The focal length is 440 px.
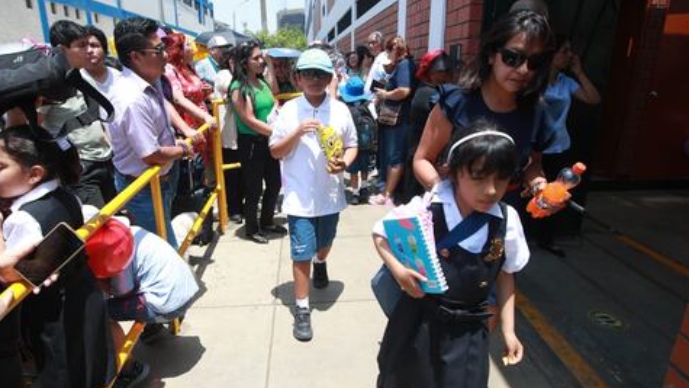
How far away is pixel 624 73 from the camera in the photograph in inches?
235

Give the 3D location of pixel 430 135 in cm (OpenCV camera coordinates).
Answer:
(41, -28, 218)

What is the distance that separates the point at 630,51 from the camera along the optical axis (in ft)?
19.2

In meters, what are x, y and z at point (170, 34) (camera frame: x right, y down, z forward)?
(-1.89, -1.73, 4.60)

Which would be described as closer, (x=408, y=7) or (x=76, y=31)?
(x=76, y=31)

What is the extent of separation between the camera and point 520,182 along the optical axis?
229 centimetres

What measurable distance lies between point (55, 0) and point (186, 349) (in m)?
25.1

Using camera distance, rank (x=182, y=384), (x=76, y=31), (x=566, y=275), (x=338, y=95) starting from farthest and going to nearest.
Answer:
(x=338, y=95)
(x=566, y=275)
(x=76, y=31)
(x=182, y=384)

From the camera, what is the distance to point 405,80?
4894 millimetres

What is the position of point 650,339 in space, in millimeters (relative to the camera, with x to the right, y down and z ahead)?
(1950, 929, 2986)

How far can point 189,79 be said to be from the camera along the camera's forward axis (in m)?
4.74

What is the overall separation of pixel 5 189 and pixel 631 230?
5346 mm

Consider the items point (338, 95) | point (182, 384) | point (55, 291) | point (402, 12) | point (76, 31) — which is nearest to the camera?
point (55, 291)

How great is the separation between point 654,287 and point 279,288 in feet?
9.69

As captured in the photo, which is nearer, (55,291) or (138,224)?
(55,291)

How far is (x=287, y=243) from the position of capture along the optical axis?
444 cm

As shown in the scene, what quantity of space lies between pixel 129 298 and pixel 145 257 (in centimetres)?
21

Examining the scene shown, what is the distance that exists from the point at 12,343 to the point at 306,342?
5.36 feet

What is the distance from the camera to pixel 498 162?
1.57m

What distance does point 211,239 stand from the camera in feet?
14.3

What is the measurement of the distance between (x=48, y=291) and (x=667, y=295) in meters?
4.07

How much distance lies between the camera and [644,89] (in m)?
5.95

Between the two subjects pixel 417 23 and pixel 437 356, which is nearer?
pixel 437 356
